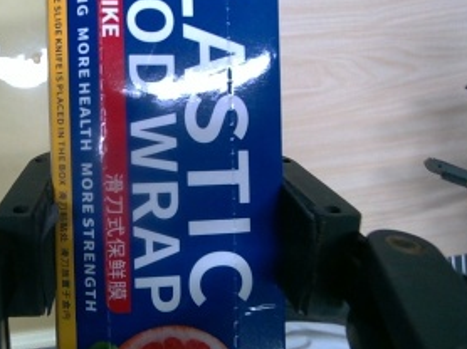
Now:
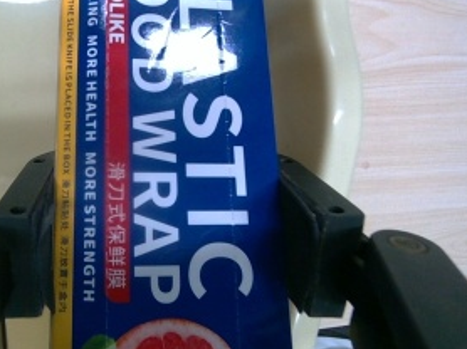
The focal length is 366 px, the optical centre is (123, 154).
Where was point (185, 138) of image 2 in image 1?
moved
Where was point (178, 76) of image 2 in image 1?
moved
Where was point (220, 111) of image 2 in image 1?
moved
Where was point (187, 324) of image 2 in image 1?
moved
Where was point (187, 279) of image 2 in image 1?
moved
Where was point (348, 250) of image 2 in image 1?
on the gripper
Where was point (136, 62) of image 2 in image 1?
moved
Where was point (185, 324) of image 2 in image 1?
moved
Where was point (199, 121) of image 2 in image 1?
moved
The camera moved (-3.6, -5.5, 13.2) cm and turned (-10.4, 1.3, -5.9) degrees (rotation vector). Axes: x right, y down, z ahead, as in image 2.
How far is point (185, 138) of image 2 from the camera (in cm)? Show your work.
Match in image 1: it moved, so can't triangulate
Depth by eye ≈ 8.4 cm
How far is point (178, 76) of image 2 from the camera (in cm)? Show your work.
Match in image 1: it moved, so can't triangulate
Depth by eye ≈ 8.6 cm
